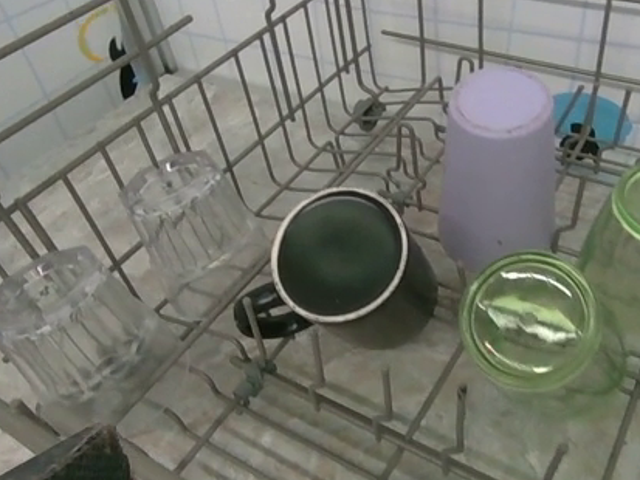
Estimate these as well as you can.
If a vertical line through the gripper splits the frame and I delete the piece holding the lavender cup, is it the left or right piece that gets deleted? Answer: right
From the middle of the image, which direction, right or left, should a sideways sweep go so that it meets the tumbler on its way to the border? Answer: right
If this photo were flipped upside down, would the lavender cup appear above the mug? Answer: no
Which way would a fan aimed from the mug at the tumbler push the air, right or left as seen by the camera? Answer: right
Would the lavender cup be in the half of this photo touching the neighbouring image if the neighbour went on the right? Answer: yes
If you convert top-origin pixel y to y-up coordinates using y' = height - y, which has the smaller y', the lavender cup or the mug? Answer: the mug
